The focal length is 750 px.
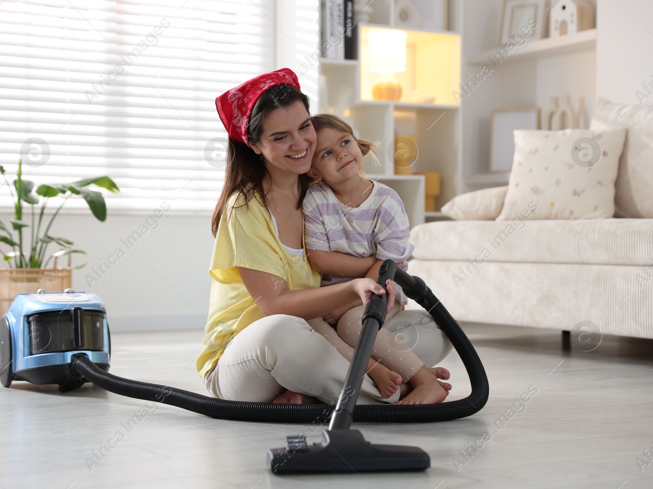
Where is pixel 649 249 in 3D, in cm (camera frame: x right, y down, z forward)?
(93, 1, 217)

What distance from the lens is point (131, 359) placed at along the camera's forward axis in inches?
94.6

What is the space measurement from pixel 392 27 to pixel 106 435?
2734 mm

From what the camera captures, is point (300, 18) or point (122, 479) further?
point (300, 18)

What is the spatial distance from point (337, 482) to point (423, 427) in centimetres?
40

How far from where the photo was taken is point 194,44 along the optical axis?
3.68 meters

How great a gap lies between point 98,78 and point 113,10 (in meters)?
0.33

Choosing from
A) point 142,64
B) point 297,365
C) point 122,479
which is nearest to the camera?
point 122,479

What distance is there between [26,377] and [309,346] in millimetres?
801

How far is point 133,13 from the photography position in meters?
3.52

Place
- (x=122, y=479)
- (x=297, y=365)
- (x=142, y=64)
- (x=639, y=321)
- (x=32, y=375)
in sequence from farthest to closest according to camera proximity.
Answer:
1. (x=142, y=64)
2. (x=639, y=321)
3. (x=32, y=375)
4. (x=297, y=365)
5. (x=122, y=479)

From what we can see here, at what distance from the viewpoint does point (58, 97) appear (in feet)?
11.1

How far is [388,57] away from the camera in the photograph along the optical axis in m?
3.57

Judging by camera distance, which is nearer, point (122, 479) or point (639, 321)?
point (122, 479)

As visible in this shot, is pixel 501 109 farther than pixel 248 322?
Yes

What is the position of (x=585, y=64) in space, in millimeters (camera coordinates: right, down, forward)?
(1228, -856, 3585)

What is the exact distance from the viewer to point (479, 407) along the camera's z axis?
1.45 meters

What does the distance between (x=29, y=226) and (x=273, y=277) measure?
1841 millimetres

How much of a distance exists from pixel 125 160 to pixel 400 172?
52.6 inches

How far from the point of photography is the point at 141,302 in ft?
11.4

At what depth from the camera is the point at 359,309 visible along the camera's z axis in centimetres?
153

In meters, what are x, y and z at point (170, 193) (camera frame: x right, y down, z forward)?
(-0.76, -0.25, 3.63)

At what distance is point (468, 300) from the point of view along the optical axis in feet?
8.98
